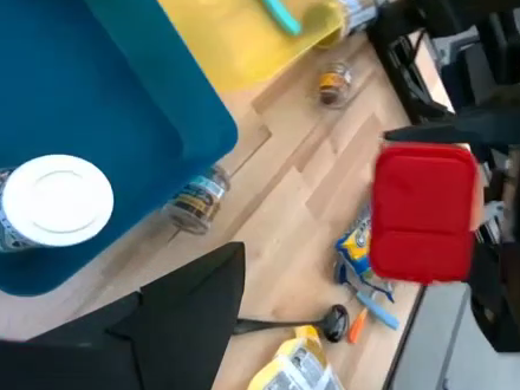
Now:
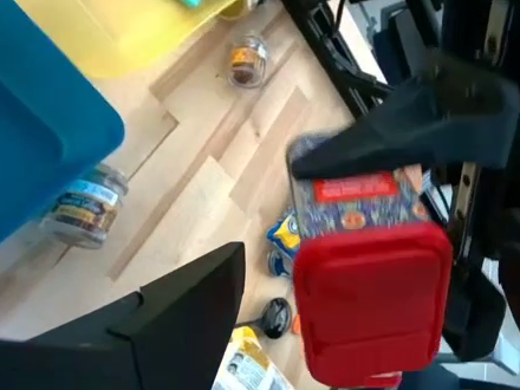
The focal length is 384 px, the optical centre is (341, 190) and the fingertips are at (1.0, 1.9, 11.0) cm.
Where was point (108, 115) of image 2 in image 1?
[227, 122]
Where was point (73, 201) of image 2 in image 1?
[191, 191]
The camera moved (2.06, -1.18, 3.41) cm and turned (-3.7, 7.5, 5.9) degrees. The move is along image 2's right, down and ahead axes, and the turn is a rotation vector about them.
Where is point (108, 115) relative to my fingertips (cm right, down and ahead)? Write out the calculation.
Same point in image 1: (227, 122)
Lens distortion: small
Without the rotation = (227, 122) rotated by (3.7, -7.5, -5.9) degrees = (160, 108)
Shift in x = 160 - 108 = 52 px
Pixels from centre = 160 - 341 = -181 px
Depth = (focal length · move right - pixels from centre · move ahead) / shift = (384 · 2.06 - (-181) · 3.41) / 52 = (791.04 - (-617.21)) / 52 = 1408.25 / 52 = 27.1 cm
Right of the camera ≈ -16.6 cm
Down from the camera ≈ -5.4 cm
Offset = (right, down, depth) - fingertips = (-16.6, -5.4, 27.1) - (1.0, 1.9, 11.0) = (-17.6, -7.3, 16.1) cm
If I closed now, would that point be between the fingertips? no
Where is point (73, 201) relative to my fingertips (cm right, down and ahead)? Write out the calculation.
Same point in image 1: (191, 191)
Lens distortion: small
Without the rotation = (191, 191) rotated by (3.7, -7.5, -5.9) degrees = (129, 185)
Shift in x = 129 - 73 = 56 px
Pixels from centre = 129 - 341 = -212 px
Depth = (focal length · move right - pixels from centre · move ahead) / shift = (384 · 2.06 - (-212) · 3.41) / 56 = (791.04 - (-722.92)) / 56 = 1513.96 / 56 = 27.0 cm
Right of the camera ≈ -19.0 cm
Down from the camera ≈ 0.8 cm
Offset = (right, down, depth) - fingertips = (-19.0, 0.8, 27.0) - (1.0, 1.9, 11.0) = (-20.0, -1.1, 16.0) cm
If I closed now, would that point be between the fingertips? no
